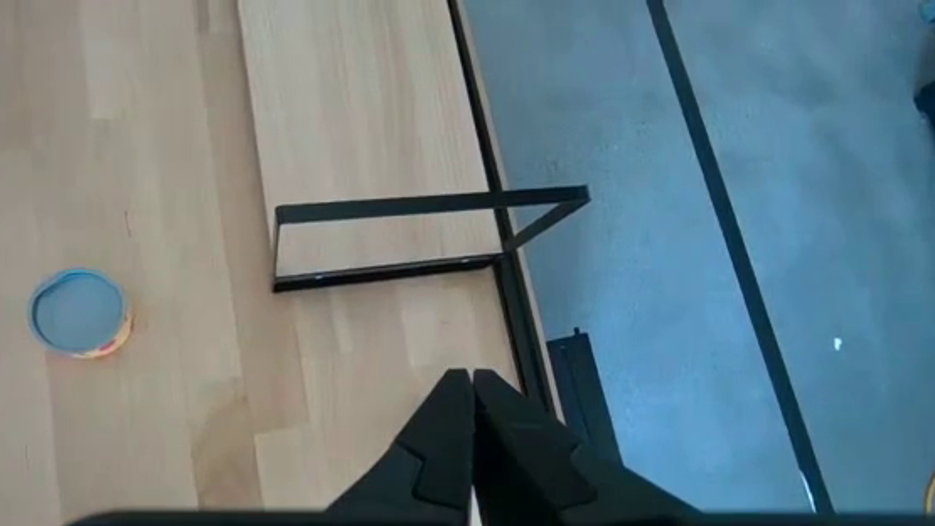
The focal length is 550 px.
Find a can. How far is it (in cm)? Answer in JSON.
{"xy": [78, 309], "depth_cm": 40.1}
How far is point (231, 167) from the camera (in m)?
0.483
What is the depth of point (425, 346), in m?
0.491
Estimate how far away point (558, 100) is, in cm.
167.5
